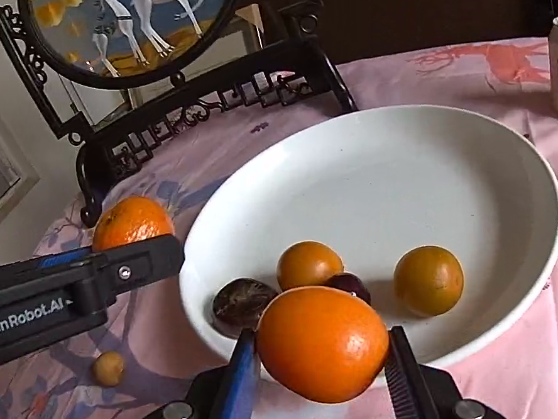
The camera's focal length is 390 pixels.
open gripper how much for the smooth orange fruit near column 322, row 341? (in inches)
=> 1.5
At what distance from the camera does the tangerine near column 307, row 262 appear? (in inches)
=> 8.6
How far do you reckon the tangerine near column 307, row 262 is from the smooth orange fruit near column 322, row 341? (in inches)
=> 4.5
